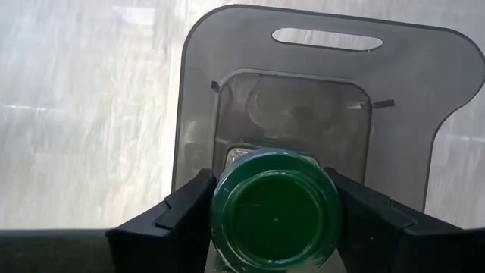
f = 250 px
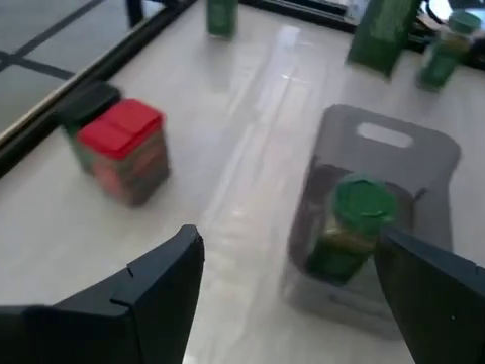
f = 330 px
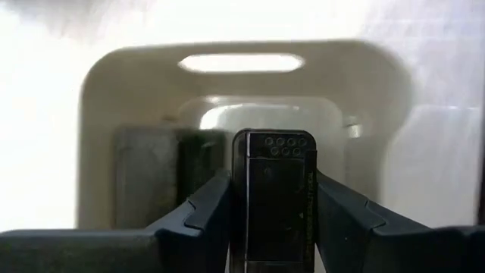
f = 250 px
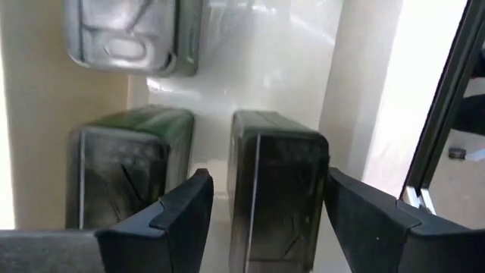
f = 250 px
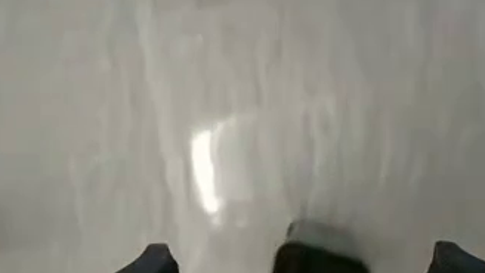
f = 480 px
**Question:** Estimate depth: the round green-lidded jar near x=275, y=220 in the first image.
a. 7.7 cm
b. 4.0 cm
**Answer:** a.

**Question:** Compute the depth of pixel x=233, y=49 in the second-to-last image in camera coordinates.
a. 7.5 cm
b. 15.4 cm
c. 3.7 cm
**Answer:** b.

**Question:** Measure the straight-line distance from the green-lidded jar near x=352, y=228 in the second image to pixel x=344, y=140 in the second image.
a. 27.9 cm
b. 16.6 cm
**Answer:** b.

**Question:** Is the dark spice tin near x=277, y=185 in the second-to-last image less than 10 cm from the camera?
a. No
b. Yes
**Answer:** b.

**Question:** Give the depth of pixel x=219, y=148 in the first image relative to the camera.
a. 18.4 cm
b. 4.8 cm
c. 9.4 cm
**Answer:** a.

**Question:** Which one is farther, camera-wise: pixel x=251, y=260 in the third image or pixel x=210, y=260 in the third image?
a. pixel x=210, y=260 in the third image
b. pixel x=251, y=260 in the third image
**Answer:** b.

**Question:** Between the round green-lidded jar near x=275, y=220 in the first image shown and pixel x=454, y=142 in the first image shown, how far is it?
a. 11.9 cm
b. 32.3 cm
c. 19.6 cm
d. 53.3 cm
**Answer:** c.

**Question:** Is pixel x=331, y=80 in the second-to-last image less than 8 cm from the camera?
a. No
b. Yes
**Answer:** a.

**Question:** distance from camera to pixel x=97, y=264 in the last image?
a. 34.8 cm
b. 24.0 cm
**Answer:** b.

